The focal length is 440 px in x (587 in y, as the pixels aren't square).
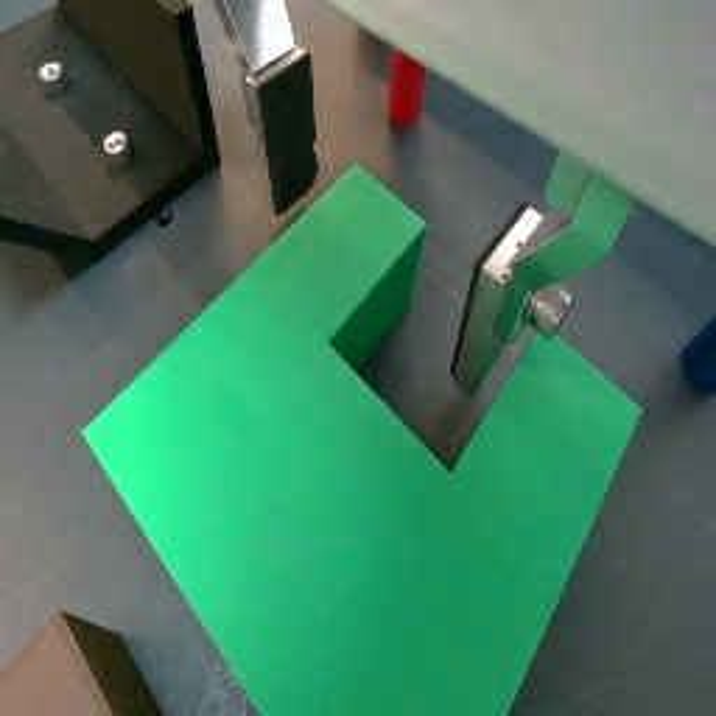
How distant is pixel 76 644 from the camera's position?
0.086 metres

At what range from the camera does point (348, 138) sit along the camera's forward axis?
0.195 metres

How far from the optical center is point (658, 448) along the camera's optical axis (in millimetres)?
140

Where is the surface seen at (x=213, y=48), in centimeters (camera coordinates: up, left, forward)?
(11.6, 6.8, 21.8)

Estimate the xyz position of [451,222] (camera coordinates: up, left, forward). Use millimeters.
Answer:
(41, -41, 177)

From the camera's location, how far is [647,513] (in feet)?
0.432

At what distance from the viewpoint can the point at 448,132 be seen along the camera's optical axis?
0.199 meters

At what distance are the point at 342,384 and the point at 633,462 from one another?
0.323ft

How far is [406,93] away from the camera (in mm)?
189

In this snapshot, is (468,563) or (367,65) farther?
(367,65)

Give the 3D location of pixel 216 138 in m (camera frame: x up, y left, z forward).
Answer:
(0.072, 0.059, 0.191)

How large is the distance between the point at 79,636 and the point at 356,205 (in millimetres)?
109

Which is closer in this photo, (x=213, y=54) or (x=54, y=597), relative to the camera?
(x=54, y=597)

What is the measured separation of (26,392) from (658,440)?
0.206 meters

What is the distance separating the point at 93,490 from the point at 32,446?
0.078ft

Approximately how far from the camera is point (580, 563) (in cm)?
12.5

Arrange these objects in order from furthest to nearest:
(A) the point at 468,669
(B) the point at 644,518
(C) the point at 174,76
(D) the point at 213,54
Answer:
(D) the point at 213,54
(C) the point at 174,76
(B) the point at 644,518
(A) the point at 468,669

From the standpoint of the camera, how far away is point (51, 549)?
12.1 cm

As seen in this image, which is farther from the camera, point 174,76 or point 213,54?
point 213,54

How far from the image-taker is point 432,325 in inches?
6.14

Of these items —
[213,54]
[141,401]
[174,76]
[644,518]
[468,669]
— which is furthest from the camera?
[213,54]

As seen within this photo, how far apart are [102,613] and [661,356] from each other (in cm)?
18.9

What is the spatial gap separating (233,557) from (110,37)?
0.602 feet
